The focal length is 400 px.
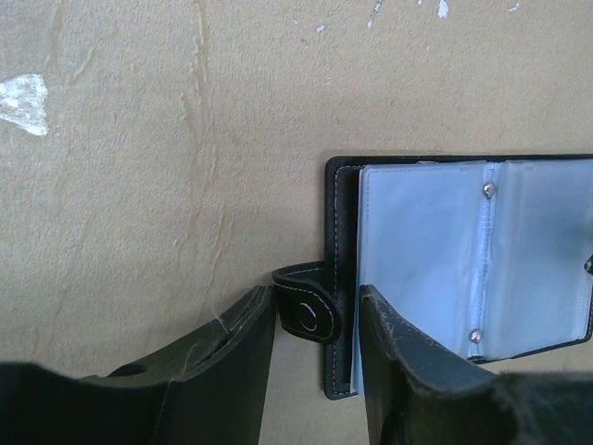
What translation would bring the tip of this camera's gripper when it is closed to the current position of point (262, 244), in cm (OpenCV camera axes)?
(-2.0, -1.8, 0.5)

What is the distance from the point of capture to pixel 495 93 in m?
0.17

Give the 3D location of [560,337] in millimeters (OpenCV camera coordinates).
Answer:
(141, 62, 197)

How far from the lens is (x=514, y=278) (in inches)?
7.08

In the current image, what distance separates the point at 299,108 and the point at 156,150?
0.05 meters

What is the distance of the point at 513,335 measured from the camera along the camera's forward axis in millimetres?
186

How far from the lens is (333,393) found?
16.9 cm

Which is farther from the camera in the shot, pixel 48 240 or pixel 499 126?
pixel 499 126

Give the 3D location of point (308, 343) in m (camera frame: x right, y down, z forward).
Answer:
(0.005, 0.050, 0.165)

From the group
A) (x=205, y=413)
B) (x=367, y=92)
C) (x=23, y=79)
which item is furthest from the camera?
(x=367, y=92)

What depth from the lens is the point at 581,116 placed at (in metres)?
0.18

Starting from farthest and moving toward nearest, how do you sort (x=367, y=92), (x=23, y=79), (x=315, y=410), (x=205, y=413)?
(x=315, y=410), (x=367, y=92), (x=23, y=79), (x=205, y=413)

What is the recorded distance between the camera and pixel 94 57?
5.02 inches

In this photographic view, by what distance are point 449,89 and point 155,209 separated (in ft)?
0.41

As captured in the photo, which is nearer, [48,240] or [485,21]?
[48,240]

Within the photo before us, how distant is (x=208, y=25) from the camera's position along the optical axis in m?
0.13

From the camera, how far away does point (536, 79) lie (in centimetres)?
17.2

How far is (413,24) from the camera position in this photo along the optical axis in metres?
0.15

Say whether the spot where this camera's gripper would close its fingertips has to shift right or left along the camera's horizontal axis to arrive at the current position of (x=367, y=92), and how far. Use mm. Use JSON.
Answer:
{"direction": "right", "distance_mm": 20}

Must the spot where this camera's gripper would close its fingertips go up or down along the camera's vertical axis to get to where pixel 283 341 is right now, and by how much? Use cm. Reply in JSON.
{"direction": "down", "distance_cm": 2.2}

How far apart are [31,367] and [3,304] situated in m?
0.12

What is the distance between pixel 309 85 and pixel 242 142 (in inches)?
1.26

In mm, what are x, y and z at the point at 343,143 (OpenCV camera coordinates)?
(18, -31, 153)

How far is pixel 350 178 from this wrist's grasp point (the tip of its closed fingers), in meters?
0.04

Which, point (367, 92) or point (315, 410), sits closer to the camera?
point (367, 92)

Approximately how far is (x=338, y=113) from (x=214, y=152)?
0.05 meters
